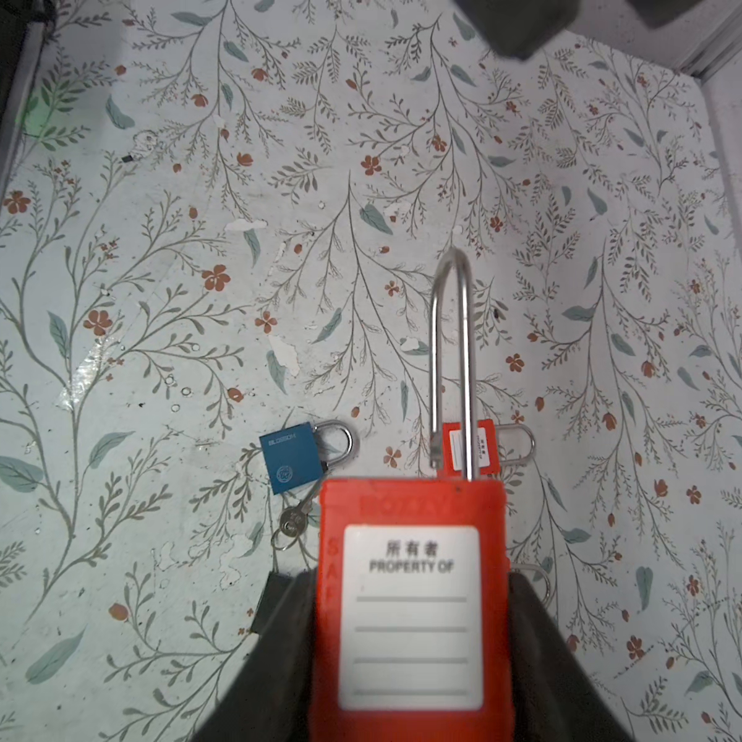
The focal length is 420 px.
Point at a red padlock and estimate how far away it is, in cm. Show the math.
Location: (410, 622)
Edges: (320, 494), (505, 494)
Span in the image = 505 - 320 = 185 px
Actual span ≈ 3.7 cm
Depth = focal length · actual span / span in the image = 420 · 3.7 / 185 = 8.4 cm
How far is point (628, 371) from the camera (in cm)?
40.4
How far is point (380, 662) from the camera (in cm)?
7.7
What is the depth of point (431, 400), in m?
0.331
